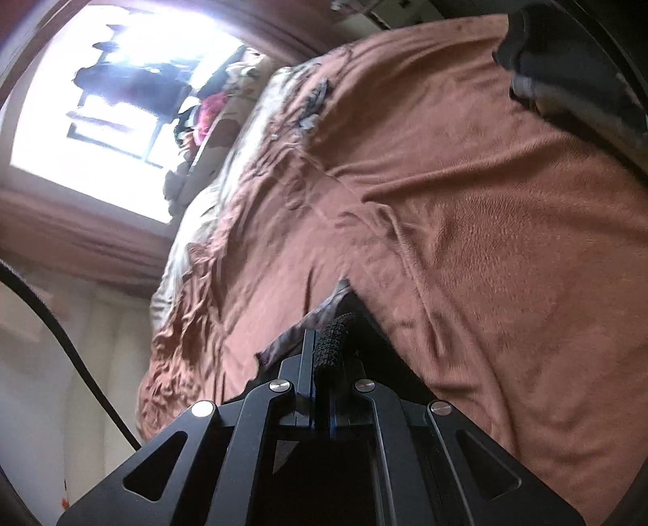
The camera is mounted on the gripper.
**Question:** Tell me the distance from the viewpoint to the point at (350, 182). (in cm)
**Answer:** Approximately 28.6 cm

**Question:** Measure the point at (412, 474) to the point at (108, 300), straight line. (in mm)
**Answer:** Approximately 1976 mm

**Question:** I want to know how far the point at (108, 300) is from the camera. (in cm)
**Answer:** Approximately 132.4 cm

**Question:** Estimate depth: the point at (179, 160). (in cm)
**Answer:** Approximately 126.0 cm

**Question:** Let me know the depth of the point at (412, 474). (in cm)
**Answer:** Approximately 4.4 cm

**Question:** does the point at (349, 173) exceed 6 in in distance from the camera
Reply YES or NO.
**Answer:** YES

